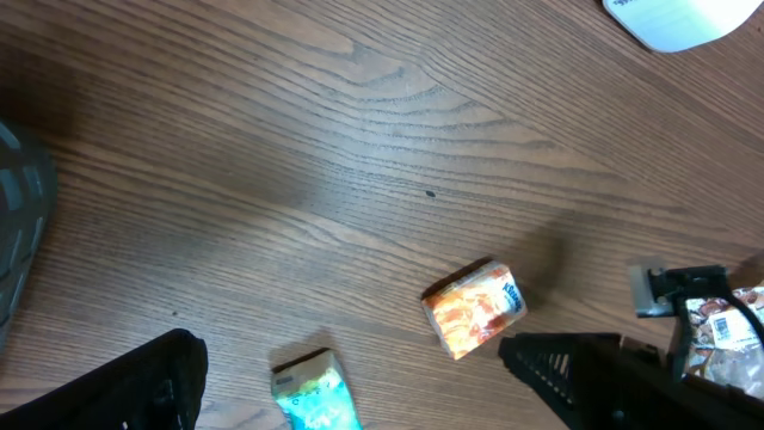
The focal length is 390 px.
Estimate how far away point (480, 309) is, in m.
0.31
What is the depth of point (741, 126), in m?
0.38
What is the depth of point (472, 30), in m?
0.28
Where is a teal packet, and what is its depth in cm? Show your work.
Pixel: (308, 387)
Edge pixels: (283, 411), (347, 388)
Apparent size = √((347 − 283)² + (411 − 388)²) = 68 px
True size ≈ 4.8 cm
Depth = focal length × true size ÷ apparent size = 390 × 4.8 ÷ 68 = 27.5 cm
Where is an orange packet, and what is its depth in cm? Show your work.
Pixel: (475, 306)
Edge pixels: (436, 331), (516, 286)
Apparent size = √((516 − 436)² + (331 − 286)²) = 92 px
True size ≈ 7.7 cm
Depth = focal length × true size ÷ apparent size = 390 × 7.7 ÷ 92 = 32.6 cm
